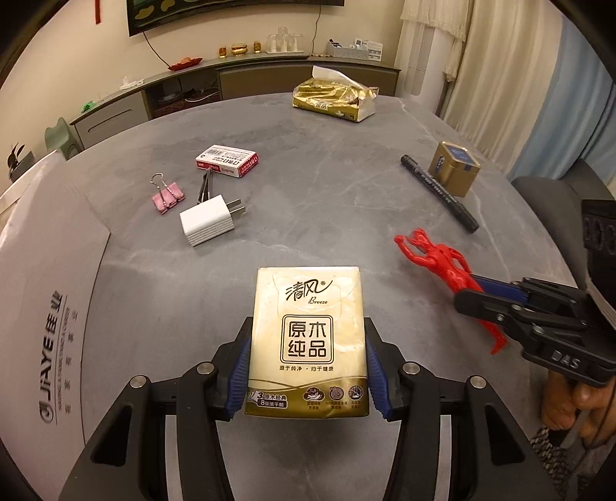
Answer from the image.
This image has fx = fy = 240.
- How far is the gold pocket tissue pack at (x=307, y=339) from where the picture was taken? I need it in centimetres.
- 9.9 centimetres.
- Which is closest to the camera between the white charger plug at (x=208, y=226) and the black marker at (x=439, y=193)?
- The white charger plug.
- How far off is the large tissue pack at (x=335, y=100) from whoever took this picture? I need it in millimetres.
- 335 millimetres.
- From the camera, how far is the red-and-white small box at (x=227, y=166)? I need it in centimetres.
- 23.5 centimetres.
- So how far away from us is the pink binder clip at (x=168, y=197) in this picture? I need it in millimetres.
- 213 millimetres.
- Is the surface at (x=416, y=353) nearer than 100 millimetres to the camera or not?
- No.
